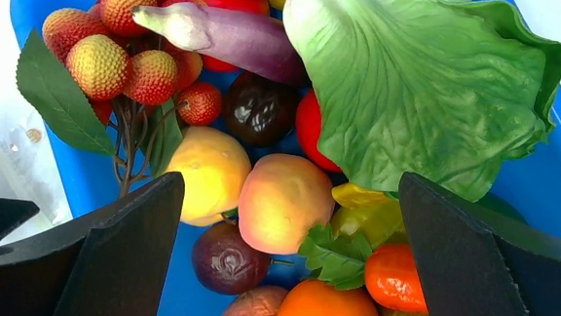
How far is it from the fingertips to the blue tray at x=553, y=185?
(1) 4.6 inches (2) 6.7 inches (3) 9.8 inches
2
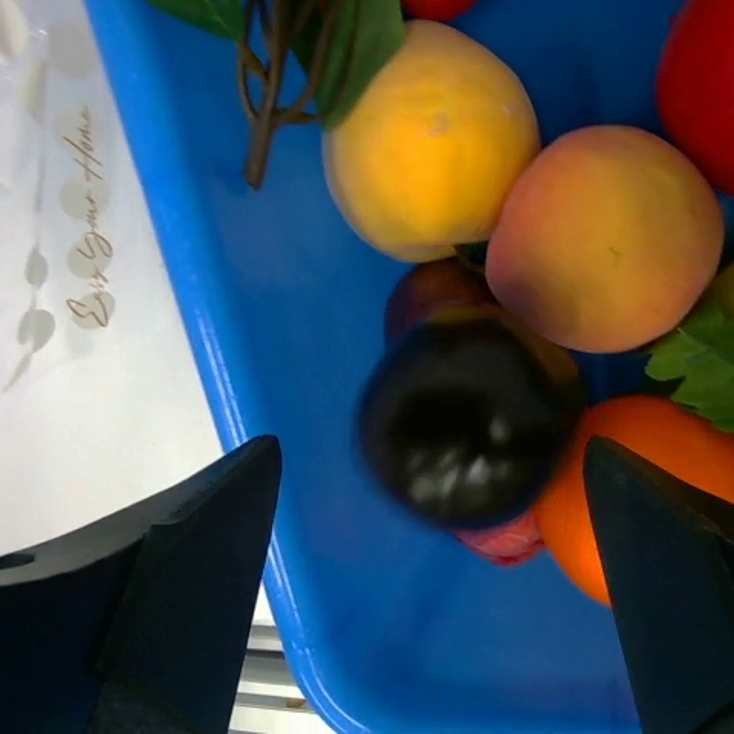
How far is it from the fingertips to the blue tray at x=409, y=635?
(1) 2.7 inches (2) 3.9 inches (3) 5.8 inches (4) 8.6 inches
2
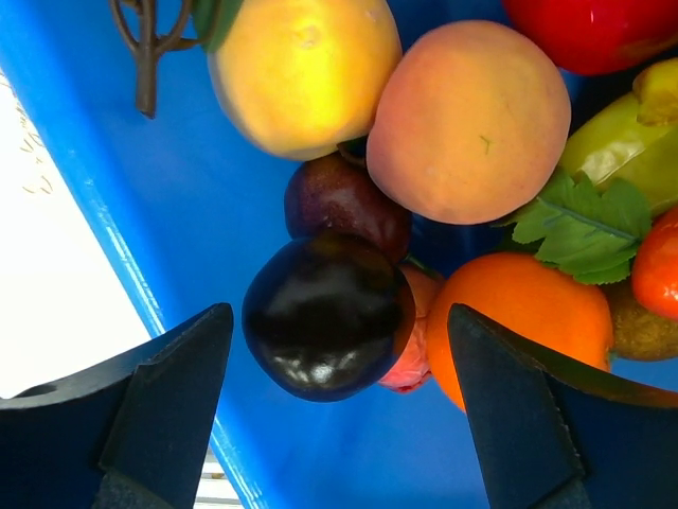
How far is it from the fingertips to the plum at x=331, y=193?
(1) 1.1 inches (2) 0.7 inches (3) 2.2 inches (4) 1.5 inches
3
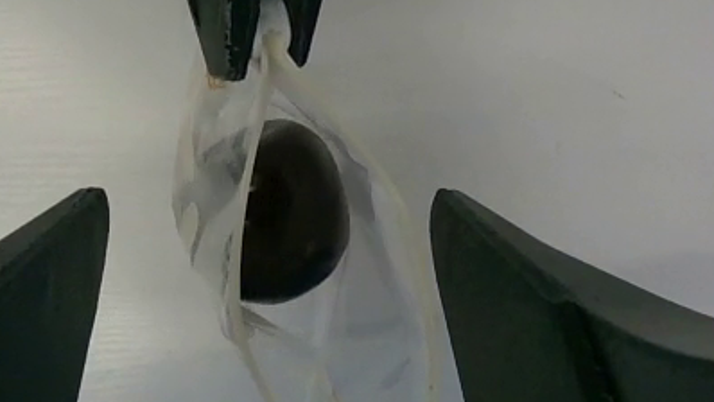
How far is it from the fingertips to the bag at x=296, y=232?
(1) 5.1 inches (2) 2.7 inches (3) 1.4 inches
3
